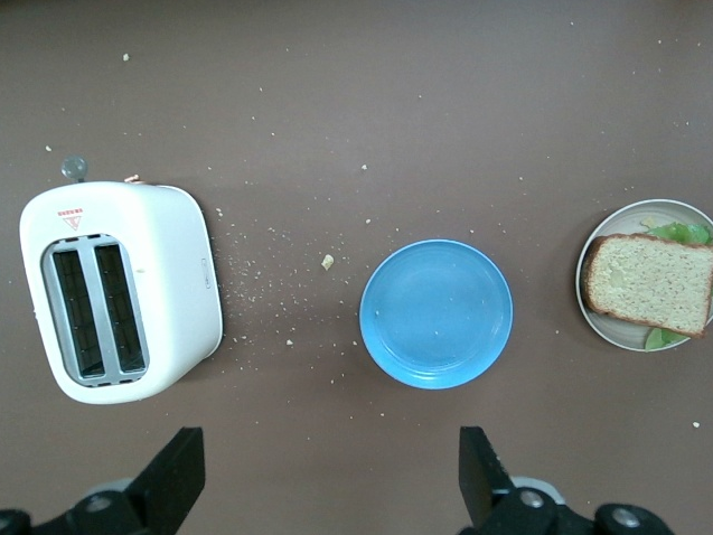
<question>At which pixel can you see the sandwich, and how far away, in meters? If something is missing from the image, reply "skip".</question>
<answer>(651, 283), 0.520 m</answer>
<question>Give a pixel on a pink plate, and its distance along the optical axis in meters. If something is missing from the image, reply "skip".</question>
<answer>skip</answer>
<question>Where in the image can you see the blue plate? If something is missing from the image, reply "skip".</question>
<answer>(438, 313)</answer>
